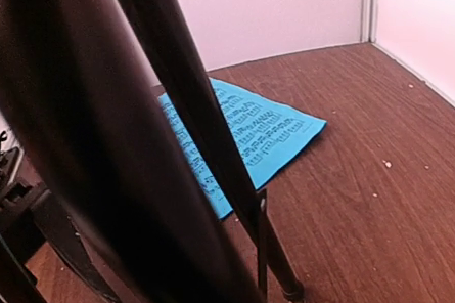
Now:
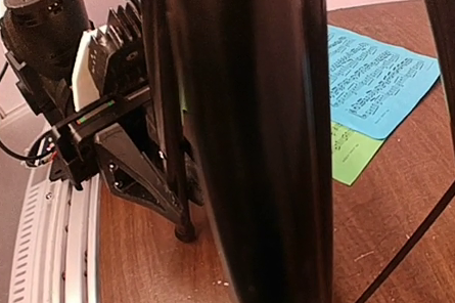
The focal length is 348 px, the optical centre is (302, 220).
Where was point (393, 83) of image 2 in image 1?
[258, 150]
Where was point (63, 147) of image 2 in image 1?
moved
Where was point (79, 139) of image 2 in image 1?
out of view
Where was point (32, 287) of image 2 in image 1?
out of view
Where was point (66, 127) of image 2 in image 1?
out of view
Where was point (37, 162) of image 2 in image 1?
out of view
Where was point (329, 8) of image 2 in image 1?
[238, 61]
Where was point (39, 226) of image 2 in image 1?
out of view
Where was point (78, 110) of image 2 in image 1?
out of view
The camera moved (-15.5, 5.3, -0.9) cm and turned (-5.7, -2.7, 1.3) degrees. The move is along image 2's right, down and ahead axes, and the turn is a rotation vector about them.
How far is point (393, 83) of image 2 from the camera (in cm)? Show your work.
Same point in image 1: (258, 150)
Lens distortion: too large to triangulate
Depth ≈ 42.0 cm
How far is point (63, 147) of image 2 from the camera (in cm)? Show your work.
Same point in image 1: it moved, so can't triangulate
Depth ≈ 18.7 cm
